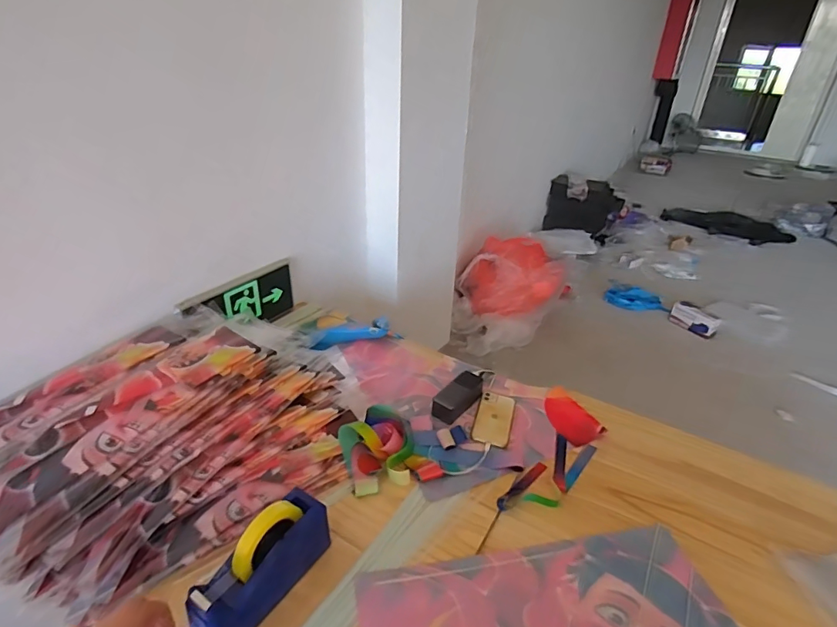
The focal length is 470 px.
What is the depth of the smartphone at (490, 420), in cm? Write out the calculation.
Edges: (499, 394), (488, 445)
True size parallel to the image plane ≈ 11.4 cm
Size in pixels = √((499 − 488)² + (445 − 394)²) = 52 px
Distance from the camera = focal length × true size ÷ size in pixels = 470 × 11.4 ÷ 52 = 103.0 cm
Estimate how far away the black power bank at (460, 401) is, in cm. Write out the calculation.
Edges: (433, 417), (483, 373)
True size parallel to the image plane ≈ 15.1 cm
Size in pixels = √((483 − 433)² + (417 − 373)²) = 67 px
Distance from the camera = focal length × true size ÷ size in pixels = 470 × 15.1 ÷ 67 = 105.9 cm
